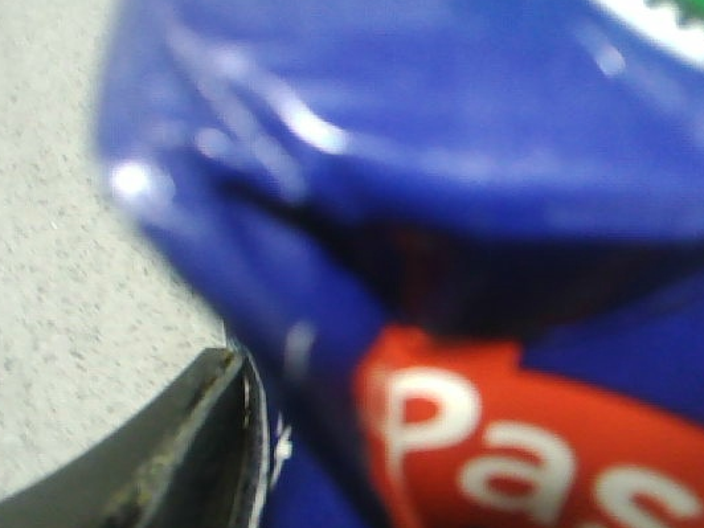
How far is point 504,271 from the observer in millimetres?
208

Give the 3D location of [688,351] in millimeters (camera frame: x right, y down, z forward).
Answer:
(96, 25, 185)

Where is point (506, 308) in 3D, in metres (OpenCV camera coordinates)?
(0.048, 0.014, 0.200)

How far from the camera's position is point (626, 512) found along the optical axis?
10.5 cm

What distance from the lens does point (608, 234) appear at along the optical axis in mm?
218

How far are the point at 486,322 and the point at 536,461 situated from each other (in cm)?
8.8

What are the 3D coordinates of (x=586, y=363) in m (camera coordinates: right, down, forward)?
(0.064, 0.027, 0.178)

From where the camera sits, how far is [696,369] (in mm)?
179

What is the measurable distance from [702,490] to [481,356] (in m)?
0.04

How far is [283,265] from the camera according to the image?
16.6cm

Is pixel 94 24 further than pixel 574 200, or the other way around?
pixel 94 24

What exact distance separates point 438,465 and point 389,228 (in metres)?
0.12

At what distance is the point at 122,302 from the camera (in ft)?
0.94

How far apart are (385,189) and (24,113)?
274 millimetres

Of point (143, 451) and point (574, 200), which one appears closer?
point (143, 451)

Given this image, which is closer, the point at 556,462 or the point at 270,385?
the point at 556,462

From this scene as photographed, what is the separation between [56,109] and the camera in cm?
39.9

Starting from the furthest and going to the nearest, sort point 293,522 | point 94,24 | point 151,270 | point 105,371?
point 94,24, point 151,270, point 105,371, point 293,522

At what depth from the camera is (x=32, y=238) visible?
31.5 centimetres

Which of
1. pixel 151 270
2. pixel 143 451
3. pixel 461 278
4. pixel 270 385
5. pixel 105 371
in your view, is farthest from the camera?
pixel 151 270

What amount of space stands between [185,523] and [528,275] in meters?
0.15

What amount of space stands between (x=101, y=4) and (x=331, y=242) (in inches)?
16.74

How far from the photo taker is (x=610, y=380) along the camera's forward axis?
173mm
